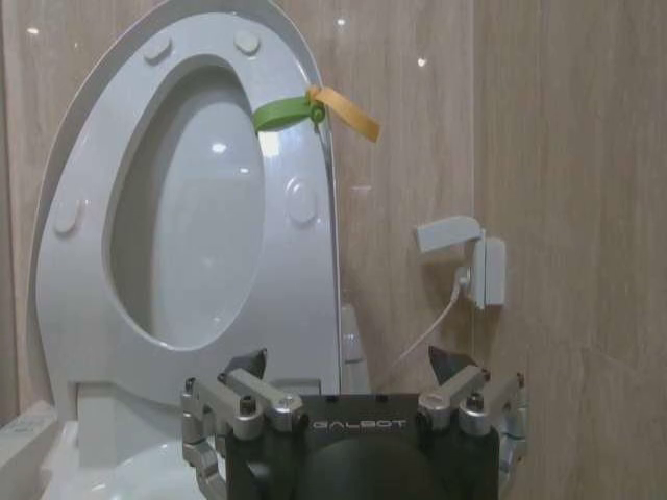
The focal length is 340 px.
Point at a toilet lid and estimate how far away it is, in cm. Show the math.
Location: (186, 255)
Endpoints: (39, 212), (332, 196)
Span in the image = √((332 − 39)² + (212 − 196)²) = 293 px
True span ≈ 38.0 cm
Depth = focal length × true span ÷ span in the image = 340 × 38.0 ÷ 293 = 44.1 cm
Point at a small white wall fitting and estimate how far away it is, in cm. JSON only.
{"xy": [460, 229], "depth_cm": 62.8}
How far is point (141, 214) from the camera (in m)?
0.47
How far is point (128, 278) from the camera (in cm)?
44.5
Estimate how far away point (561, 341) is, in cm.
46.2
